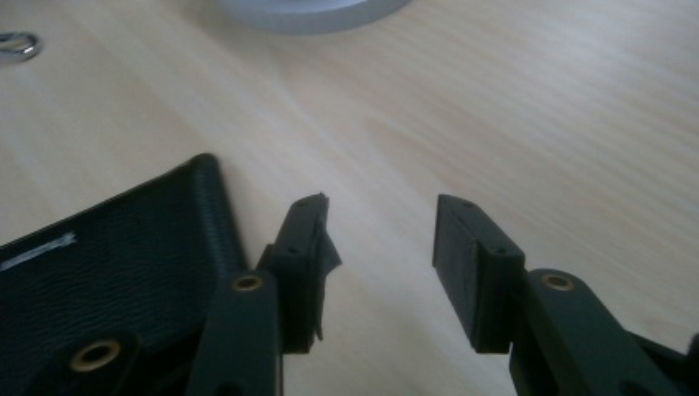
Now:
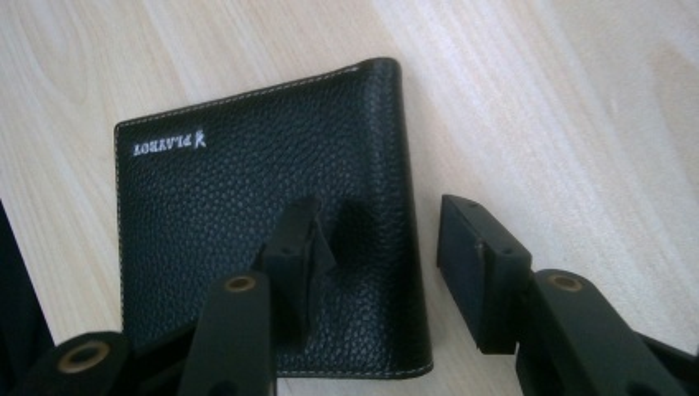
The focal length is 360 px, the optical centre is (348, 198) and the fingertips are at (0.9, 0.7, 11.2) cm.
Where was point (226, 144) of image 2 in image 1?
[93, 235]
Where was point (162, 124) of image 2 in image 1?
[33, 239]
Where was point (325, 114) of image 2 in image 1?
[168, 197]
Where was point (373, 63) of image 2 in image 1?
[198, 157]
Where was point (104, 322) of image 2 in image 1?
out of view
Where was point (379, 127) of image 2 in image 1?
[211, 198]
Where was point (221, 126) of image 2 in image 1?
[89, 223]
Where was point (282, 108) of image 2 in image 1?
[134, 198]
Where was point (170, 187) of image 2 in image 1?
[38, 283]
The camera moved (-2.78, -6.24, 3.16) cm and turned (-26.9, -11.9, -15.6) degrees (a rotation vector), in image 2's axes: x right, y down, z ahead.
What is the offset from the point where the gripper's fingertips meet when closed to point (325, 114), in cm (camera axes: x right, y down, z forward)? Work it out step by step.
Same point in image 1: (168, 197)
Lens distortion: small
Without the rotation = (168, 197) rotated by (26.9, 11.9, 15.6) degrees = (266, -21)
Parallax in y = -21 - 114 = -135 px
Pixels from centre = -21 - 198 = -219 px
Depth = (focal length × move down - pixels from centre × move ahead) / parallax = (360 × (-6.24) - (-219) × 3.16) / (-135) = (-2246.4 - (-692.04)) / (-135) = -1554.36 / (-135) = 11.5 cm
Right of the camera = (x - centre x) × depth / focal length = (325 - 348) × 11.5 / 360 = -0.7 cm
Down from the camera = (y - centre y) × depth / focal length = (114 - 198) × 11.5 / 360 = -2.7 cm
From the fingertips = (right, down, depth) - fingertips = (-0.7, -2.7, 11.5) - (0.9, 0.7, 11.2) = (-1.6, -3.4, 0.3) cm
Is that point where the fingertips would close? no
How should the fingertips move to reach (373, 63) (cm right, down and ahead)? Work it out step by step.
Same point in image 1: (198, 157)
Lens distortion: small
Without the rotation = (198, 157) rotated by (26.9, 11.9, 15.6) degrees = (302, -66)
Parallax in y = -66 - 63 = -129 px
Pixels from centre = -66 - 198 = -264 px
Depth = (focal length × move down - pixels from centre × move ahead) / parallax = (360 × (-6.24) - (-264) × 3.16) / (-129) = (-2246.4 - (-834.24)) / (-129) = -1412.16 / (-129) = 10.9 cm
Right of the camera = (x - centre x) × depth / focal length = (373 - 348) × 10.9 / 360 = 0.8 cm
Down from the camera = (y - centre y) × depth / focal length = (63 - 198) × 10.9 / 360 = -4.1 cm
From the fingertips = (right, down, depth) - fingertips = (0.8, -4.1, 10.9) - (0.9, 0.7, 11.2) = (-0.1, -4.8, -0.3) cm
Is that point where the fingertips would close? no
